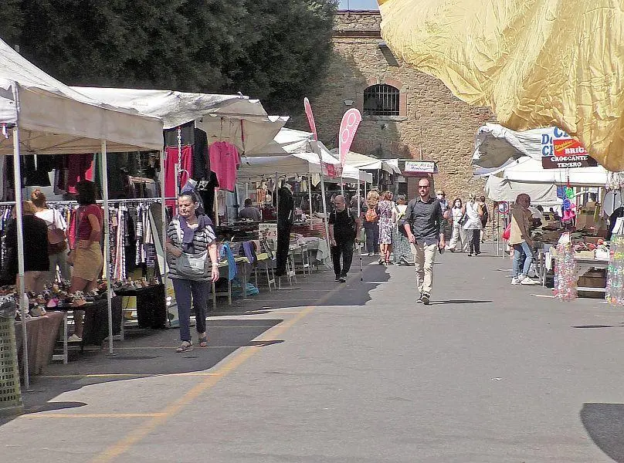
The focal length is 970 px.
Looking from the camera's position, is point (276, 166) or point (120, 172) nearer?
point (120, 172)

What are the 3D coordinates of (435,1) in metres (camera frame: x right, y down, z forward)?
(0.66, -1.22, 5.11)

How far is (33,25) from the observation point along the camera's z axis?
69.6 feet

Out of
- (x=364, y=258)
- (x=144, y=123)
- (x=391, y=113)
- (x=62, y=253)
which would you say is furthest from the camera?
(x=391, y=113)

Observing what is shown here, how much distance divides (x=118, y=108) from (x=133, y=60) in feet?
46.6

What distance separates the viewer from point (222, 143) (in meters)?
16.4

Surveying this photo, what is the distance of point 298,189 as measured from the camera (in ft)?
123

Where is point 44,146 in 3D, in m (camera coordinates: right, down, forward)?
(-3.39, -1.08, 12.23)

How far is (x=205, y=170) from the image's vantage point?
48.3 feet

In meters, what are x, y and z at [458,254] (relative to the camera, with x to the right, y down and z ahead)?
(4.77, 0.74, 31.52)

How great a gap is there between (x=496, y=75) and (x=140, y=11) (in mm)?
19131

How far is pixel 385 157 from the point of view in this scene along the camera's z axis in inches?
1775

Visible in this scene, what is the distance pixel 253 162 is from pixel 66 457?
15.4 meters

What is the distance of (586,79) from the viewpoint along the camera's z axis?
4352 millimetres

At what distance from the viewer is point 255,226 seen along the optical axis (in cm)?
2041

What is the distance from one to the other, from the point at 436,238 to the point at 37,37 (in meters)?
11.0

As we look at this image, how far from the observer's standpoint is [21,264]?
865 centimetres

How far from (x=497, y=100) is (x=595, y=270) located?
1307cm

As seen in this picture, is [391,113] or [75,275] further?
[391,113]

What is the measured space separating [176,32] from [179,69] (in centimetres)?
127

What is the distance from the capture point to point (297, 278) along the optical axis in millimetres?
21422

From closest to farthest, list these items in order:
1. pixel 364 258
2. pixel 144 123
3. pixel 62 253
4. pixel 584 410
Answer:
pixel 584 410, pixel 144 123, pixel 62 253, pixel 364 258
